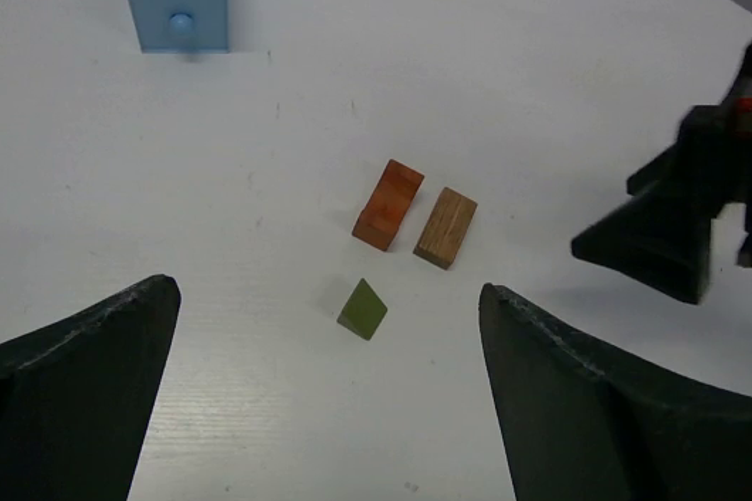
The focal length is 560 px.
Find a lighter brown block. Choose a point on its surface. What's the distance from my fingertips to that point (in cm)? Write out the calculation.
Where the fingertips would meet: at (324, 293), depth ≈ 14.9 cm
Lighter brown block: at (443, 233), depth ≈ 42.5 cm
Forward = object depth - fingertip depth = 42.5 - 14.9 = 27.6 cm
Right of the fingertips ≈ 7.9 cm
Down from the fingertips ≈ -1.5 cm
Distance = sqrt(forward^2 + right^2 + down^2) = sqrt(27.6^2 + 7.9^2 + (-1.5)^2) = 28.7 cm
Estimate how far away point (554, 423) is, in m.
0.095
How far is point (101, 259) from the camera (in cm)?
38.9
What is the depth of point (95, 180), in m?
0.411
